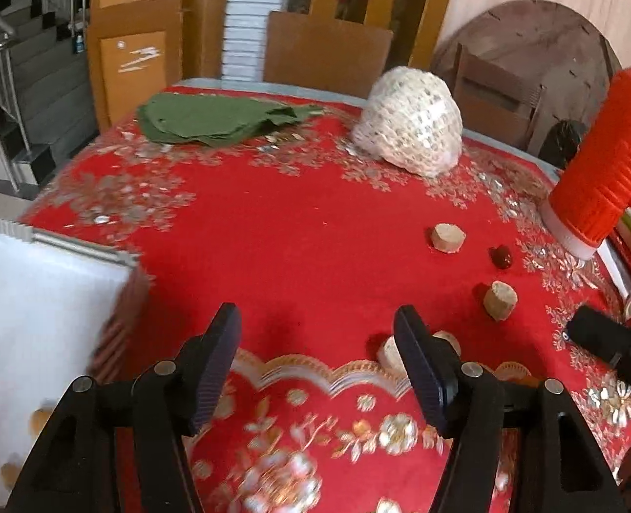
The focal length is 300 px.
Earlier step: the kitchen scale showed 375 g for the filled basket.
Q1. I want to know how far the dark red fruit at 502,257 is from the camera. Tell me briefly.
A1. Looks like 27.8cm.

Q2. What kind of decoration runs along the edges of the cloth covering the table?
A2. Gold and silver floral embroidery

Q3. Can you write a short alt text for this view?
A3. Two black gripper fingers reach over a decorated red tablecloth with small pale pieces, a folded green cloth and a white openwork mound on it.

Q4. In the actual world, point 266,315 is how far from the green cloth at 212,119? Tell me briefly.
A4. Roughly 27.9cm.

Q5. The dark red fruit at 502,257 and the white crocheted cover at 410,119: distance? Tell me briefly.
A5. The distance is about 19.6cm.

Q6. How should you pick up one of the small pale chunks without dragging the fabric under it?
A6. Pinch its sides gently, then lift straight up

Q7. Quick sanity check: the red tablecloth at 301,232 more than 60cm out from the camera? Return a boolean.
A7. False

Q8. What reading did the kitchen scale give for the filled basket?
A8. 375 g

